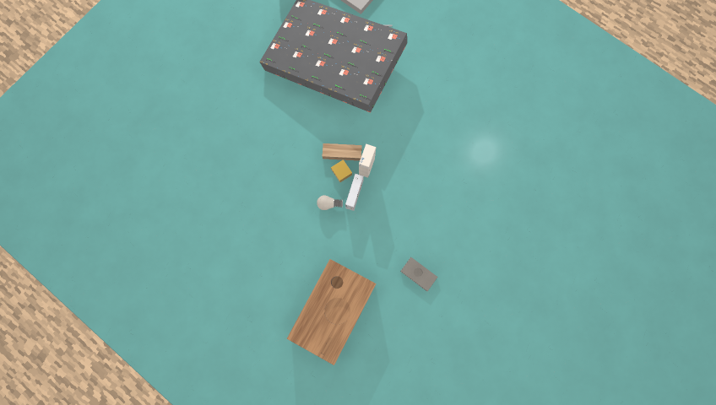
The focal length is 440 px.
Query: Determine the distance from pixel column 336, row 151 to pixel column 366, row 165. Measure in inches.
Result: 4 inches
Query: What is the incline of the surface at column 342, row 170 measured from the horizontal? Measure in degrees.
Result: 0 degrees
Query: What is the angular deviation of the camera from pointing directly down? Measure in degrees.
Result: 11 degrees
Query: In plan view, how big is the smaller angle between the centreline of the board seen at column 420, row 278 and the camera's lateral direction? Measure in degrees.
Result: 37 degrees
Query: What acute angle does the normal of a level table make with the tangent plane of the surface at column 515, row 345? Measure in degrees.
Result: 90 degrees
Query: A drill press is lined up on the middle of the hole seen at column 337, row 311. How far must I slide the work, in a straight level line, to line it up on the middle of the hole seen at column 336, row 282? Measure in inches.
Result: 2 inches
